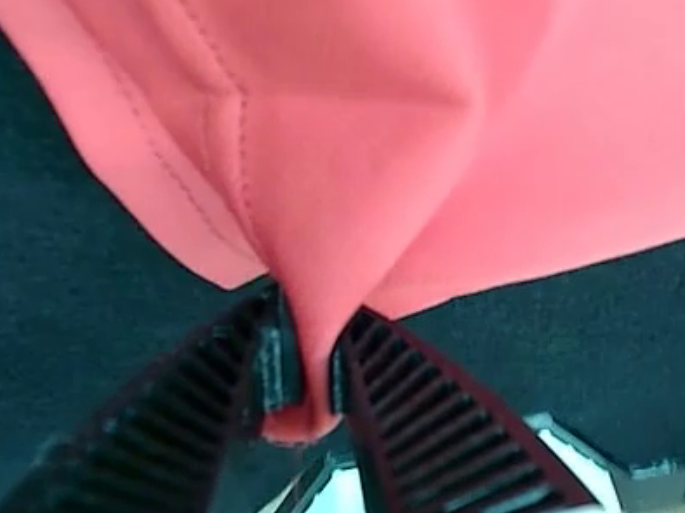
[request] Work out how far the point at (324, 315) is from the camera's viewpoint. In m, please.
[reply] Estimated at 0.126 m.
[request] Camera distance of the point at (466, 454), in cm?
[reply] I'd say 9.3 cm.
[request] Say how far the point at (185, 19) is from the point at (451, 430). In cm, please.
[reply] The distance is about 7.2 cm.
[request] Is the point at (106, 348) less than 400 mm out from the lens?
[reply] yep
